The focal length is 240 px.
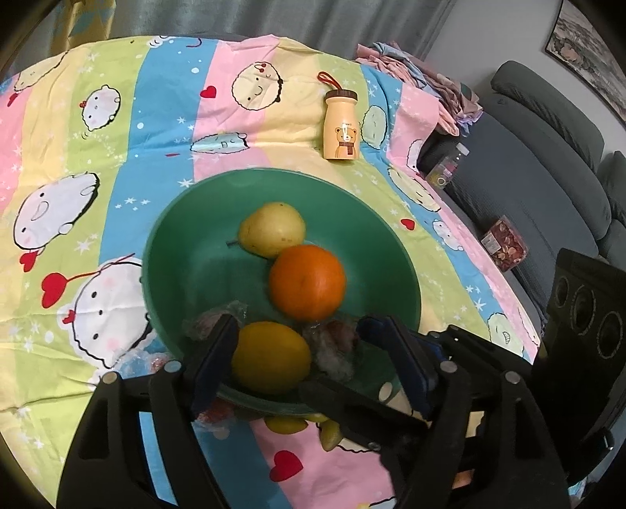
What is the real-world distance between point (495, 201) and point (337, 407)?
2.301ft

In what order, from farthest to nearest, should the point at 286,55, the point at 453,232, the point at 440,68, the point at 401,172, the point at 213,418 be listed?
1. the point at 440,68
2. the point at 401,172
3. the point at 453,232
4. the point at 286,55
5. the point at 213,418

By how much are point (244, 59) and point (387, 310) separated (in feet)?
1.408

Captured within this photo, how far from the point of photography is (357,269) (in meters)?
0.249

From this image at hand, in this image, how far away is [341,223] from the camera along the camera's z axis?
9.60 inches

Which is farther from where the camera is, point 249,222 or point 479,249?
point 479,249

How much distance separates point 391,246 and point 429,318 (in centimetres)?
12.0

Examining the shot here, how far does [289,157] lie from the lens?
15.30 inches

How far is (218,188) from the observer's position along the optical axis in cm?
19.3

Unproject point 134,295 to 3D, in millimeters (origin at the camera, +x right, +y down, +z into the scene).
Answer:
(-160, 35, 168)

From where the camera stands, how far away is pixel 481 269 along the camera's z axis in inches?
16.47

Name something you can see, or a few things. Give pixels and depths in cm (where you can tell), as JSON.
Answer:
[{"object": "green bowl", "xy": [187, 243], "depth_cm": 18.8}, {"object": "pear", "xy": [272, 228], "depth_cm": 21.3}, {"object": "grey sofa", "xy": [539, 188]}, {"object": "bright cartoon cloth", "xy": [117, 129]}, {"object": "yellow fruit", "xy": [270, 356], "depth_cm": 14.0}, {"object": "orange", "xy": [307, 286], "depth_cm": 17.4}]

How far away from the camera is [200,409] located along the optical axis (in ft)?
0.210

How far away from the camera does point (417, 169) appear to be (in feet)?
2.082

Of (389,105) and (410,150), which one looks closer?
(389,105)

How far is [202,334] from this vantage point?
5.89 inches

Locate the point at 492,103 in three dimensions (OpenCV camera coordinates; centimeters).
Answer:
(68.8, -58.6, 58.5)

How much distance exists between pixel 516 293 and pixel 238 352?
675 millimetres
